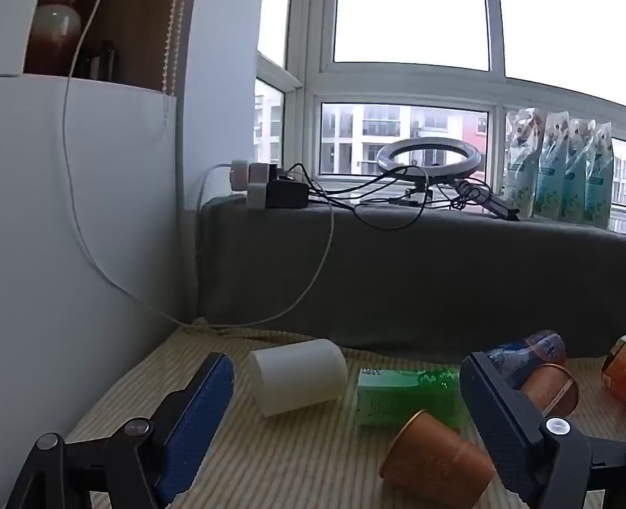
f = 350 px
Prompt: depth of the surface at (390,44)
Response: 43.1 inches.

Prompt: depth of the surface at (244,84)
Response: 28.5 inches.

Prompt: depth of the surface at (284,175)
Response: 22.2 inches.

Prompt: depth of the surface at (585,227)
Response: 16.9 inches.

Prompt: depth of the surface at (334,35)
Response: 43.8 inches.

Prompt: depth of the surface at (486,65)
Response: 40.1 inches.

